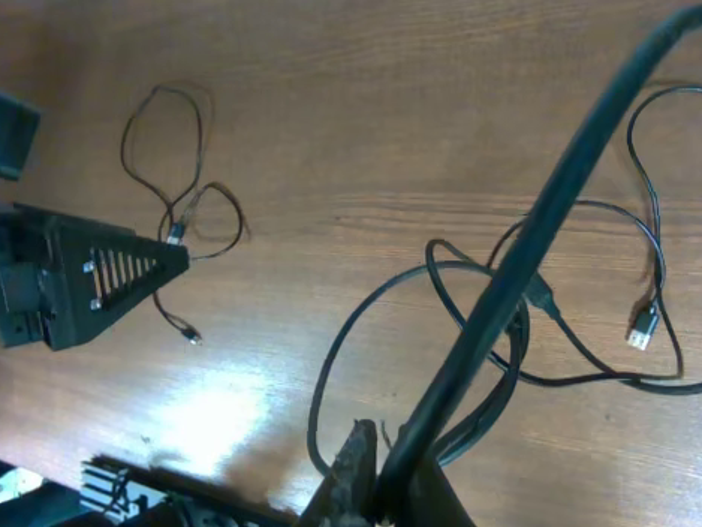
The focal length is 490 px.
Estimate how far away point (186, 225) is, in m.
0.600
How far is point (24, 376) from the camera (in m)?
0.765
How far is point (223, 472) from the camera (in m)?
0.578
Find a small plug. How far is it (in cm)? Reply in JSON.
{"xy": [647, 316], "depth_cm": 37.5}
